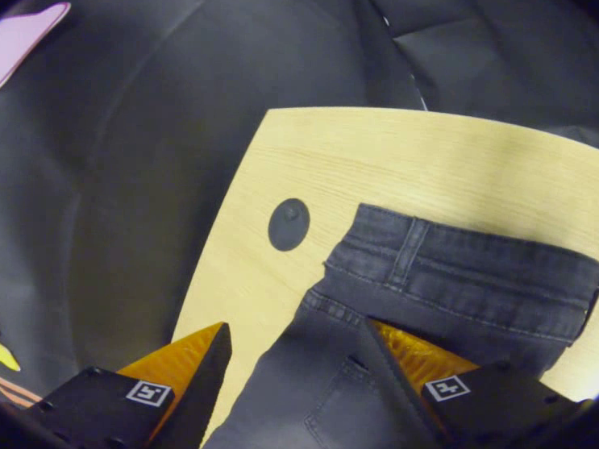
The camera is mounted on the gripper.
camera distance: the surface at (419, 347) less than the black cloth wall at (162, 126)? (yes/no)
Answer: yes
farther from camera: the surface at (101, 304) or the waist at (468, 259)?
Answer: the surface at (101, 304)
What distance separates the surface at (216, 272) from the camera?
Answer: 32 cm
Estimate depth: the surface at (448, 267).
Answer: 13 cm
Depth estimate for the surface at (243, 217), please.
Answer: 31 cm
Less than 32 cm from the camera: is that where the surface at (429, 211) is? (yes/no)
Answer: yes
